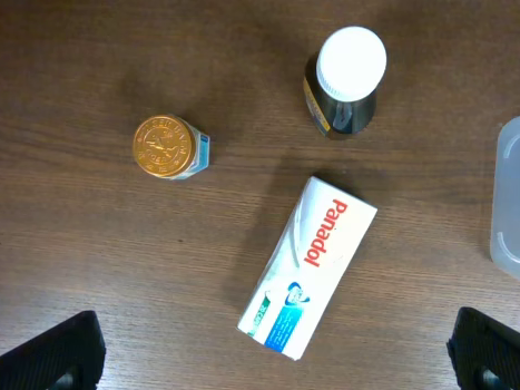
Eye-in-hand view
How long is the white toothpaste box at (332, 216), in centimeters? Just the number.
12.0

For this photo, is the small gold-lidded jar at (172, 146) or the white cap at (352, 55) closer to the camera?
white cap

distance the white toothpaste box at (332, 216) and the small gold-lidded jar at (172, 146)
In centimeters, please. Just the number.
11.4

How far should the jaws open to grab the white toothpaste box at (332, 216), in centimeters? Just the number.
4.9

To pick up the white cap at (352, 55), how wide is it across, in centimeters? Just the number.
3.0

Let me know the depth of the white toothpaste box at (332, 216). In centimeters, please. Just the number.
24.6

